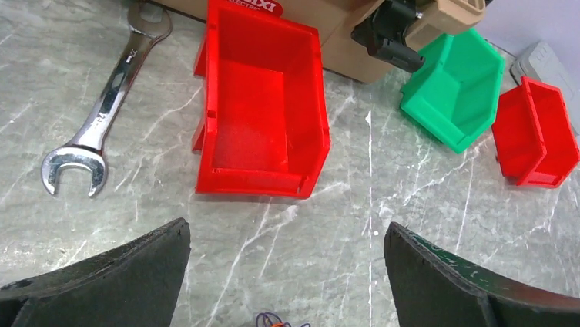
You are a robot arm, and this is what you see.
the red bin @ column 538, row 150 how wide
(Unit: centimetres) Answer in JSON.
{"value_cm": 13.7}
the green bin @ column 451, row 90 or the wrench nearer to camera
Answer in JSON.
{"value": "wrench"}
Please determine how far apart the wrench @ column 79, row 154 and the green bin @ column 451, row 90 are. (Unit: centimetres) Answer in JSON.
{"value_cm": 56.1}
